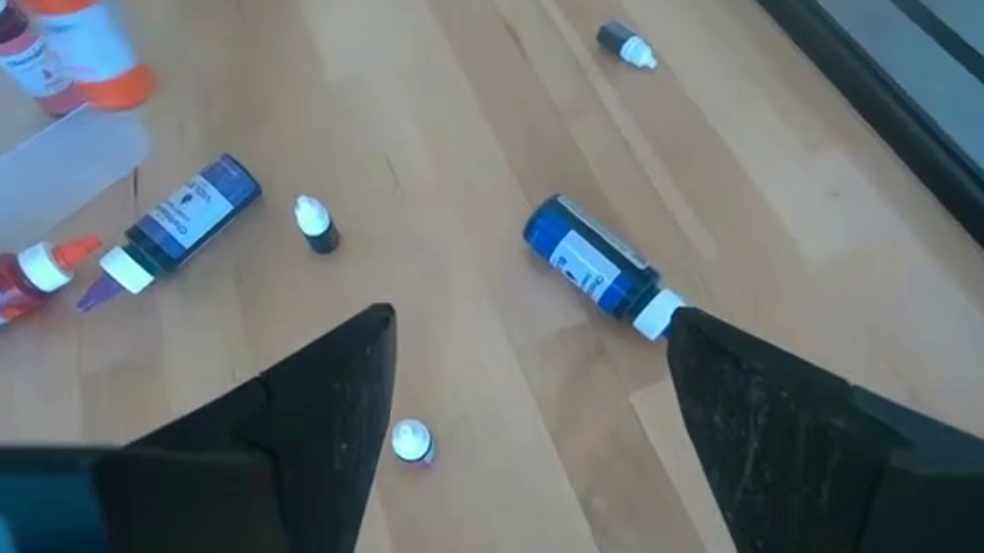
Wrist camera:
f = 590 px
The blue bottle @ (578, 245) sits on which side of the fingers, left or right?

right

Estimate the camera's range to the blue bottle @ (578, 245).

about 32.4 cm

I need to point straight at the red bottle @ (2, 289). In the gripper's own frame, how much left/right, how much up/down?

left: 27.3 cm, then down: 8.0 cm

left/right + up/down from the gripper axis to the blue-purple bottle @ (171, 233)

left: 18.6 cm, then down: 5.6 cm

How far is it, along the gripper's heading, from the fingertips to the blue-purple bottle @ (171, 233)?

about 22.3 cm

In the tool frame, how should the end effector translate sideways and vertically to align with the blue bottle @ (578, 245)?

right: 4.6 cm, then down: 5.8 cm

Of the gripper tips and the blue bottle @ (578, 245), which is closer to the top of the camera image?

the blue bottle @ (578, 245)

